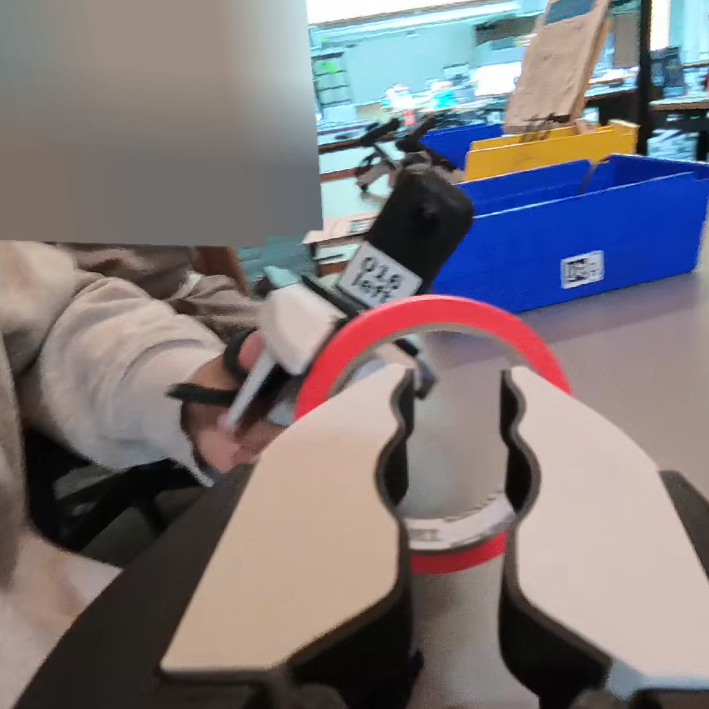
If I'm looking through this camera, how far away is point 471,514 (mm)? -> 208 millimeters or so.
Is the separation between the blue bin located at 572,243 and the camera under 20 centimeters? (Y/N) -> N
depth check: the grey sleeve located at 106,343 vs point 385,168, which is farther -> Farther: point 385,168
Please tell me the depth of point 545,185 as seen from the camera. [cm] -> 68.7 centimeters or so.
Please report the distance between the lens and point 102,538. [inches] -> About 61.8 inches from the camera.
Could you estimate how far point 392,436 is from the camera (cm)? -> I'd say 10.2 centimeters.
